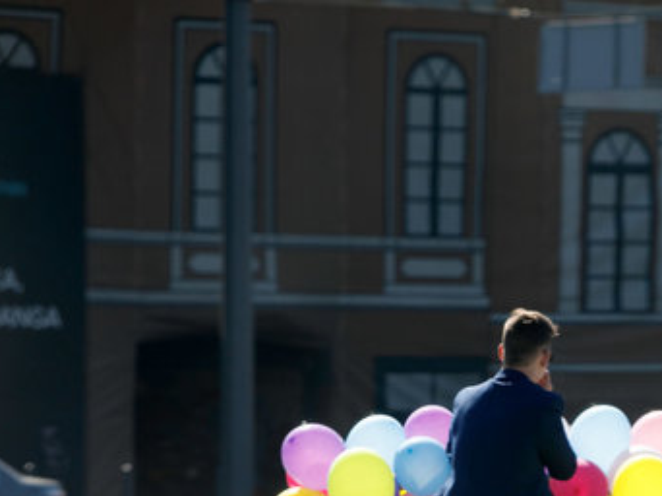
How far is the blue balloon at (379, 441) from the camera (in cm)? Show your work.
Opposite edges: (352, 426), (401, 444)
True size ≈ 20.5 cm
Size in pixels = √((401 - 352)² + (444 - 426)²) = 52 px
Focal length ≈ 4550 px
Depth = focal length · true size / size in pixels = 4550 · 20.5 / 52 = 1793.8 cm
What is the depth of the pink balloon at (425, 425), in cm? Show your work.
Opposite edges: (405, 420), (450, 430)
True size ≈ 18.6 cm
Size in pixels = √((450 - 405)² + (430 - 420)²) = 46 px
Depth = focal length · true size / size in pixels = 4550 · 18.6 / 46 = 1839.8 cm
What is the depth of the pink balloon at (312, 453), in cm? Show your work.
Opposite edges: (312, 423), (312, 490)
True size ≈ 25.8 cm
Size in pixels = 490 - 423 = 67 px
Depth = focal length · true size / size in pixels = 4550 · 25.8 / 67 = 1752.1 cm
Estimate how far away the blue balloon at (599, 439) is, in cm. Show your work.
Opposite edges: (618, 408), (580, 460)
True size ≈ 25.2 cm
Size in pixels = √((618 - 580)² + (460 - 408)²) = 64 px
Depth = focal length · true size / size in pixels = 4550 · 25.2 / 64 = 1791.6 cm
